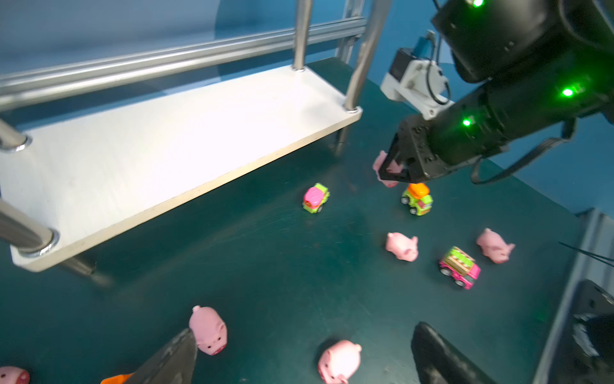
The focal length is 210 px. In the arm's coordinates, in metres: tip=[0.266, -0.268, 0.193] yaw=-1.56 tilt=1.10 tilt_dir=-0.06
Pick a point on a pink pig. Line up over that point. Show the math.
Pink pig: pixel (495, 250)
Spot straight below the gripper: (277, 366)
Offset right in the picture ≈ 0.335 m
Offset up in the picture ≈ 0.139 m
Picture right, in the arm's axes = (cos(yaw), sin(yaw)) = (cos(-1.56), sin(-1.56)) = (0.011, -1.000)
Picture up, in the arm's axes = (-sin(yaw), cos(yaw)) = (1.000, 0.011)
Move = offset right × picture right + offset up × picture up = 0.335 × (0.011, -1.000) + 0.139 × (1.000, 0.011) = (0.143, -0.333) m
New position = tip + move = (0.266, -0.268) + (0.143, -0.333) = (0.409, -0.601) m
Length of the move = √(0.143² + (-0.333)²) = 0.362 m
Lined up before the move (within 0.02 m)? 0.362 ≥ 0.02, so no
